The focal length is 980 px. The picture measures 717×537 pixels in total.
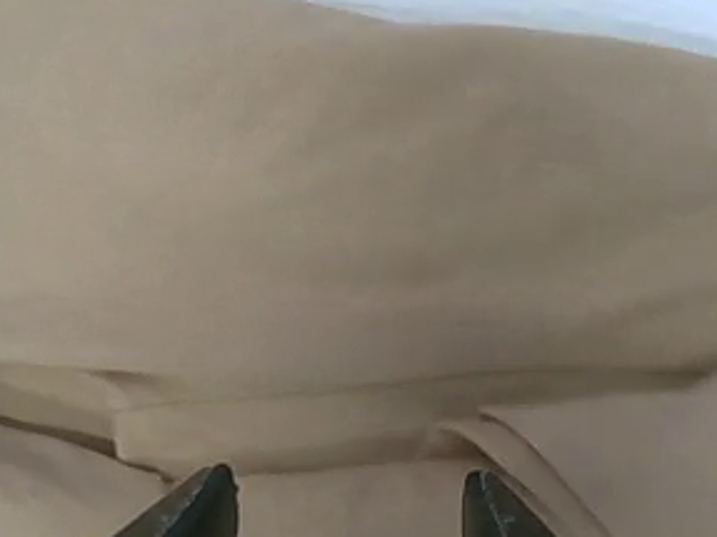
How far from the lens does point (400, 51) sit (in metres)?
0.21

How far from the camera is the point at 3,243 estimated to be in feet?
0.78

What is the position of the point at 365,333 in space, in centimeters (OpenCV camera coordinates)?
(0.2, 1.5, 21.7)

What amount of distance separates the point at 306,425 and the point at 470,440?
0.04m

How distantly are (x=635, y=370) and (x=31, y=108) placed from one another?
5.87 inches

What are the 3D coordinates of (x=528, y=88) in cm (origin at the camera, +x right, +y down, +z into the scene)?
(3.5, -3.6, 20.5)

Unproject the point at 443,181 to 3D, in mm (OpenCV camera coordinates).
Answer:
(18, -18, 211)

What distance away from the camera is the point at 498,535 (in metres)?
0.11

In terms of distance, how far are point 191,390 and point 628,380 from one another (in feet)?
0.33

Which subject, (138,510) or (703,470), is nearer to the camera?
(703,470)

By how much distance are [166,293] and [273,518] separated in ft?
0.19

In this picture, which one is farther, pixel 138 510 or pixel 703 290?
pixel 138 510

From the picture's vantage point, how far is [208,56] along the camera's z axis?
0.728ft

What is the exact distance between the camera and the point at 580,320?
204 millimetres

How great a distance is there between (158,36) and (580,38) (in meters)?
0.09

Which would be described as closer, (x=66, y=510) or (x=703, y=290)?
(x=703, y=290)

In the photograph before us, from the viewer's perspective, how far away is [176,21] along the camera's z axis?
0.732 feet

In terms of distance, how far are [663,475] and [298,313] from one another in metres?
0.09

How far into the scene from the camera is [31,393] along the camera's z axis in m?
0.24

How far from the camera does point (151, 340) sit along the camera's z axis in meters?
0.23

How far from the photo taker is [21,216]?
9.34 inches
